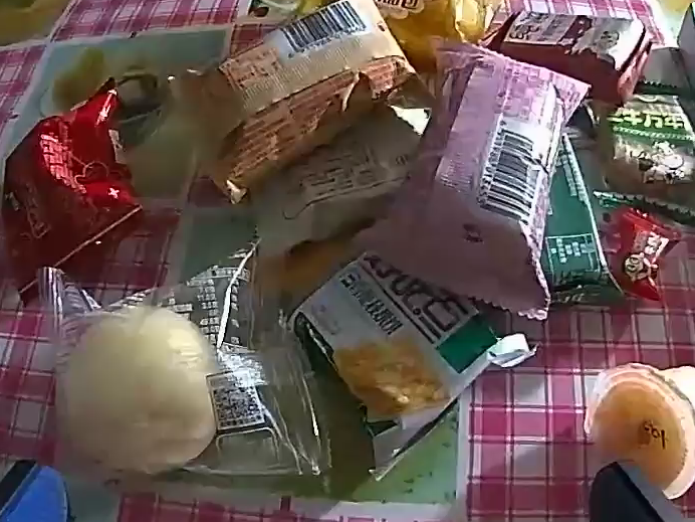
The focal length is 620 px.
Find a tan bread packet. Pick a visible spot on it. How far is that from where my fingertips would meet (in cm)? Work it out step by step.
Where the fingertips would meet: pixel (324, 447), depth ≈ 13.1 cm
Tan bread packet: pixel (279, 98), depth ≈ 22.2 cm
Ahead = object depth - fingertip depth = 22.2 - 13.1 = 9.1 cm
Right of the fingertips ≈ -1.7 cm
Down from the fingertips ≈ -10.5 cm
Distance = √(ahead² + right² + down²) = √(9.1² + (-1.7)² + (-10.5)²) = 14.0 cm
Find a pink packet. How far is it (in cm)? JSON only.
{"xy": [464, 225], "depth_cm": 18.6}
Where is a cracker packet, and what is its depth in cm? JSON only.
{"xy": [397, 339], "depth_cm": 19.8}
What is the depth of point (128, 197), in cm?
22.9
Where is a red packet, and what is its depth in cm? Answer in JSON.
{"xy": [67, 184], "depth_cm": 23.0}
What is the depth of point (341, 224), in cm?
24.3
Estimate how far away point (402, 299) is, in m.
0.205
